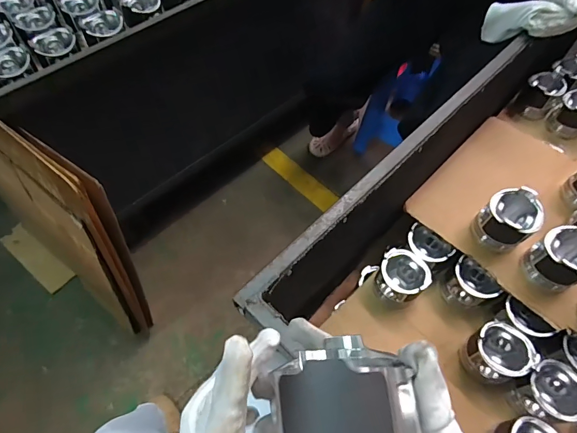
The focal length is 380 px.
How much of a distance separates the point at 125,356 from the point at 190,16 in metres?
0.913

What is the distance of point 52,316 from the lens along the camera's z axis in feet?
3.483

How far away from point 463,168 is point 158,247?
908 millimetres

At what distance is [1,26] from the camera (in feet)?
2.346

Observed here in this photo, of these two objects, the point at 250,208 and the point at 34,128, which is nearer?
the point at 34,128

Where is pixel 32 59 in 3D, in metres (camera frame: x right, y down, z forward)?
(-0.499, -0.305, 0.700)

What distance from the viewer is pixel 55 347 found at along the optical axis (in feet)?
3.335

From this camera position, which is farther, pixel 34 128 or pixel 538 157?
pixel 538 157

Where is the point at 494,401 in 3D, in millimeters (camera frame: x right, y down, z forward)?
(339, 306, 648)

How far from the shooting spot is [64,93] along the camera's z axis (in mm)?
749

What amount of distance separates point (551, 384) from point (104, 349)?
1.017 m

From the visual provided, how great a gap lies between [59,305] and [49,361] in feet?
0.531

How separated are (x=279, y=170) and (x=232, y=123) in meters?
0.351

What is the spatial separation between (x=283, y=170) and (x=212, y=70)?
49.2cm

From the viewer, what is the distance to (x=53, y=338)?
1029mm

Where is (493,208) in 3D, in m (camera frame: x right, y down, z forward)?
(0.337, -0.013, 0.649)

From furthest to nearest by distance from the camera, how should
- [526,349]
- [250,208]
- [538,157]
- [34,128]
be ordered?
[250,208]
[538,157]
[34,128]
[526,349]

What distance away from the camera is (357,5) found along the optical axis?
48.58 inches

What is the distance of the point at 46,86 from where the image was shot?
0.711 metres

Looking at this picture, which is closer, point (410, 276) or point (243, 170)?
point (410, 276)

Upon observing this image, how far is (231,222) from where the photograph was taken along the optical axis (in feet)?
4.172

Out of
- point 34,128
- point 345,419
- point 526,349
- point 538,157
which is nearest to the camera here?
point 345,419

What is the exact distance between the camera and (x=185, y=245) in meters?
1.222
